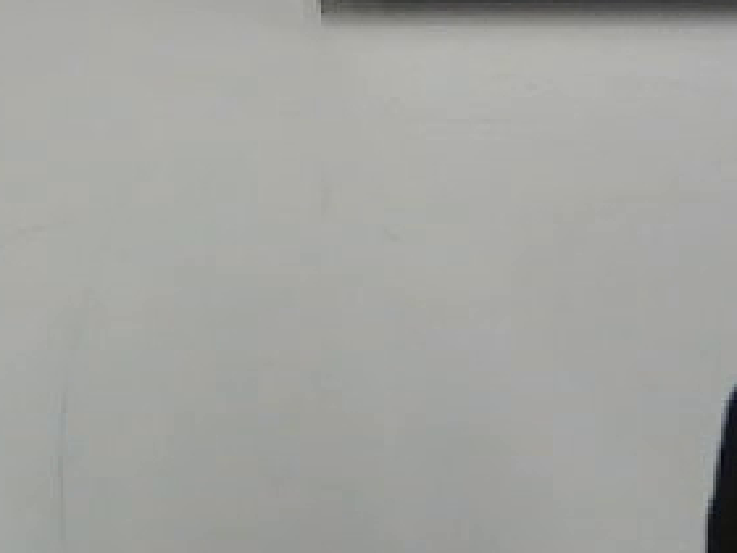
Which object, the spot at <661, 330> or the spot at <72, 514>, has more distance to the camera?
The spot at <661, 330> is further.
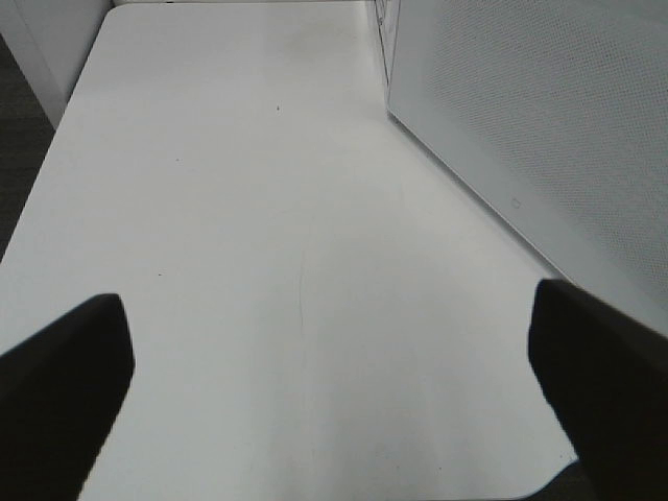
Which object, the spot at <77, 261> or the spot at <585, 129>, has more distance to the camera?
The spot at <77, 261> is further.
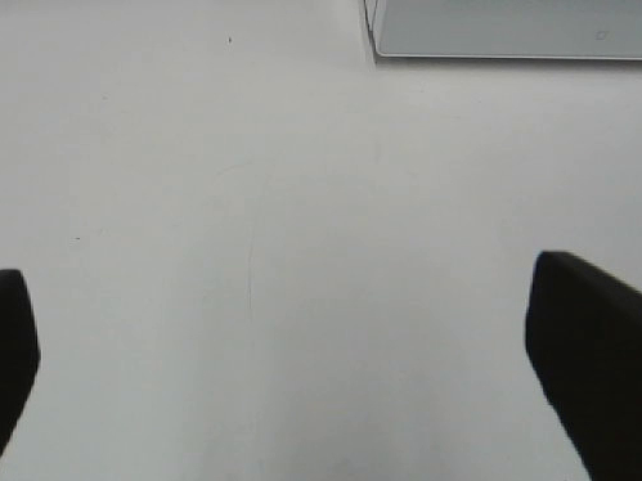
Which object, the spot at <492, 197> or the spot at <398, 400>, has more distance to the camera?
The spot at <492, 197> is further.
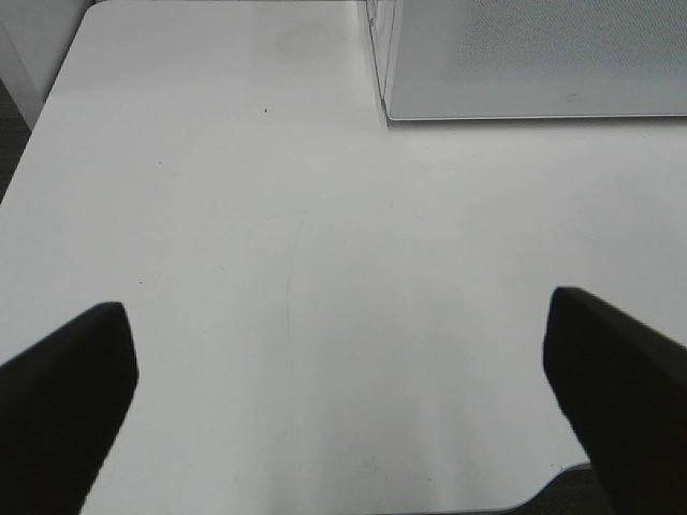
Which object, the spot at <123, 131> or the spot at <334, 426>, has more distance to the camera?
The spot at <123, 131> is further.
